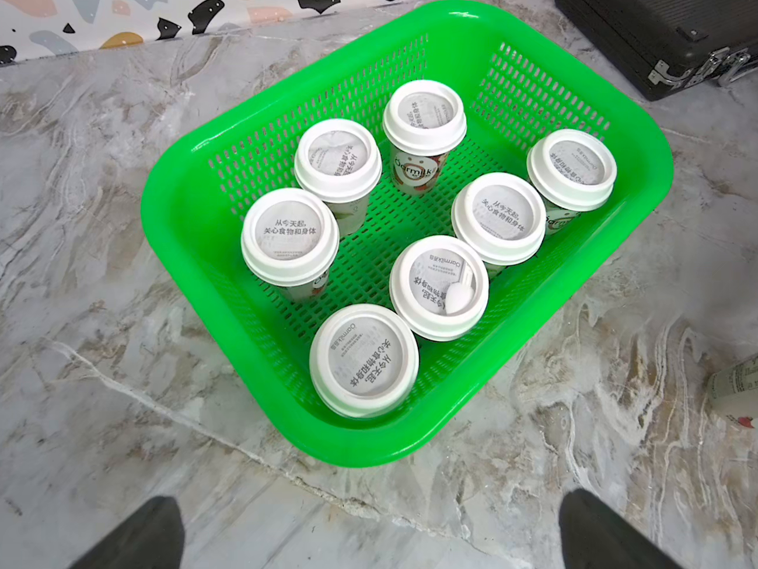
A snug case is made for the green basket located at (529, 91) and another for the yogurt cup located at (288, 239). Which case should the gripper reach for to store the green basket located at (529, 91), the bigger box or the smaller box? The bigger box.
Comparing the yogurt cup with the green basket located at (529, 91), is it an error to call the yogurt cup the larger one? Yes.
